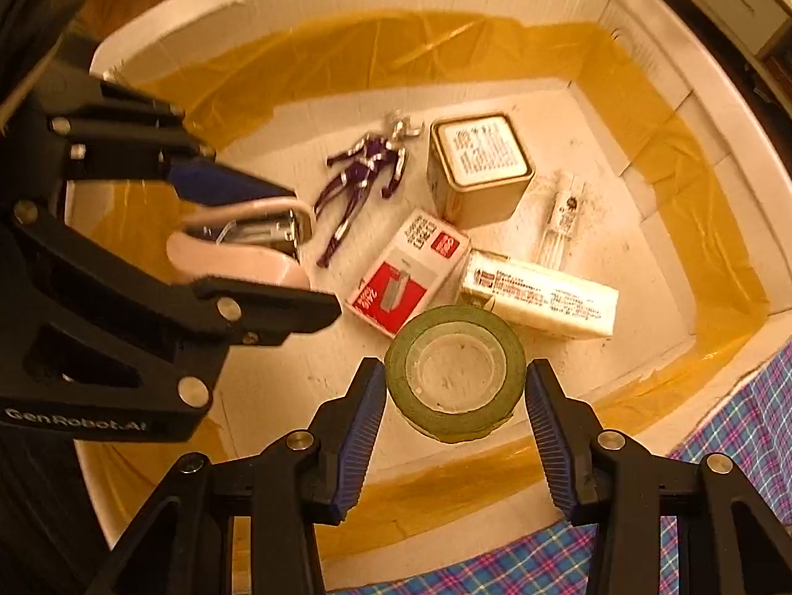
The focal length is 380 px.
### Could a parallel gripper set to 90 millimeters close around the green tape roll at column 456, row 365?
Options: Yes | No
Yes

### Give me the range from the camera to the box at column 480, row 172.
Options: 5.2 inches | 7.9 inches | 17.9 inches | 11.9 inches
7.9 inches

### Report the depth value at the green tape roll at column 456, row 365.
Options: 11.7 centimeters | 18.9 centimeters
11.7 centimeters

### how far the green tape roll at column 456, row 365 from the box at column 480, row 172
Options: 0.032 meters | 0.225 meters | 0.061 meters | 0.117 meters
0.117 meters

